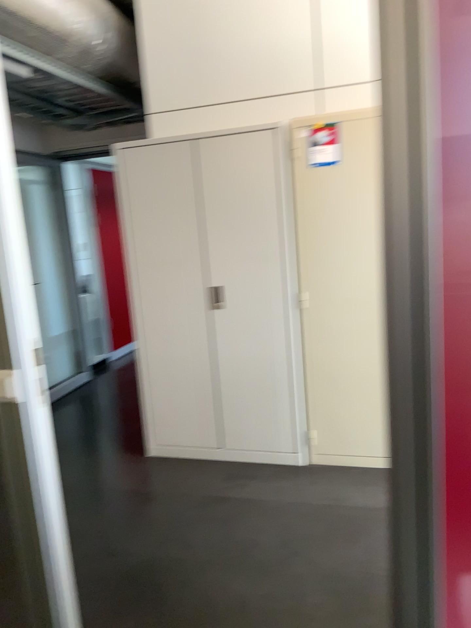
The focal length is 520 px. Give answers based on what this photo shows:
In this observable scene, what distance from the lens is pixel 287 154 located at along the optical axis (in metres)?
2.73

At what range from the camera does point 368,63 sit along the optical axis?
297 cm

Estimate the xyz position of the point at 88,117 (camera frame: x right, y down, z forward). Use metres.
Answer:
(-1.19, -1.56, 4.20)

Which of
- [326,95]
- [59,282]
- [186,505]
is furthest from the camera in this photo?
[59,282]

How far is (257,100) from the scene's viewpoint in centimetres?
322

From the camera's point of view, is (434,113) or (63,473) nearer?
(434,113)

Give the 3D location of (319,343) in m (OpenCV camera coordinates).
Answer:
(0.45, 0.17, 2.88)

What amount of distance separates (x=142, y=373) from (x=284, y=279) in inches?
41.4

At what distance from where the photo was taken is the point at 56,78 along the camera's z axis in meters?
3.13

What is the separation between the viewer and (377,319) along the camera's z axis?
2775 mm

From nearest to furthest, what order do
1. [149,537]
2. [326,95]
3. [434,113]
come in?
[434,113]
[149,537]
[326,95]

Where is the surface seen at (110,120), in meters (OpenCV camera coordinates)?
(-1.03, -1.57, 4.28)

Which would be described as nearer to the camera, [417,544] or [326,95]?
[417,544]

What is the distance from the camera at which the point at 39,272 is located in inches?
187

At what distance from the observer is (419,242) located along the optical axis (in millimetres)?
1052

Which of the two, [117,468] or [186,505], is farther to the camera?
[117,468]

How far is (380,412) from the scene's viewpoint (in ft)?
9.39

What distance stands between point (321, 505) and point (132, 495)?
0.99 meters

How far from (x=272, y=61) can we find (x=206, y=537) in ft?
8.77

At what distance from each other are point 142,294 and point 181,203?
1.91 feet

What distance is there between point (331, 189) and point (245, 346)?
978 millimetres

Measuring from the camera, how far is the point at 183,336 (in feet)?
10.1

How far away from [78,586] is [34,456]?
0.99m
